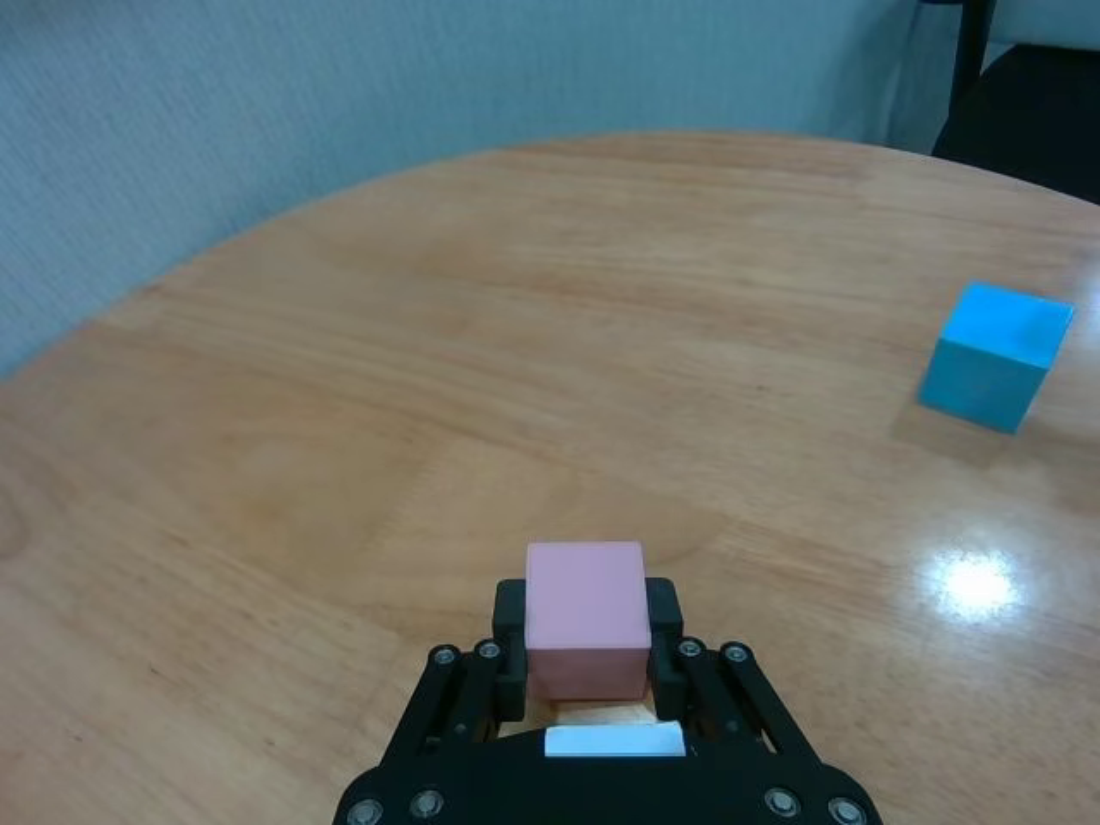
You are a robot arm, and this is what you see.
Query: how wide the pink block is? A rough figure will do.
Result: Something like 3 centimeters.
